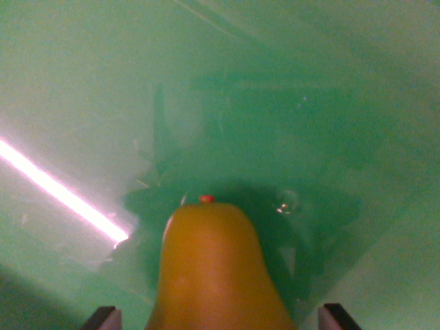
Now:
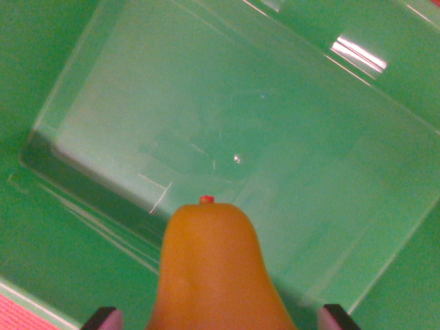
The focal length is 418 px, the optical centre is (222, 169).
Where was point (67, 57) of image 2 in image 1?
out of view
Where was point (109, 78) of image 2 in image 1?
out of view
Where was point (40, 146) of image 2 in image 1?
out of view
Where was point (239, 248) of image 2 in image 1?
moved
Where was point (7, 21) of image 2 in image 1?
out of view
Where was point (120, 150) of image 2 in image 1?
[1, 181]
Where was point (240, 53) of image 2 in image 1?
out of view
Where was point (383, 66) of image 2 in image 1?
out of view
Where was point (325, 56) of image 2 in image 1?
out of view
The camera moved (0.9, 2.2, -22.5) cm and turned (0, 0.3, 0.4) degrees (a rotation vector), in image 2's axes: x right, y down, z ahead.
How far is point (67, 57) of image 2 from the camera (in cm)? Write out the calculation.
Match in image 1: out of view, so can't triangulate
Estimated depth ≈ 37.0 cm
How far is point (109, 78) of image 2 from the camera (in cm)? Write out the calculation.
Match in image 1: out of view, so can't triangulate
Estimated depth ≈ 37.7 cm
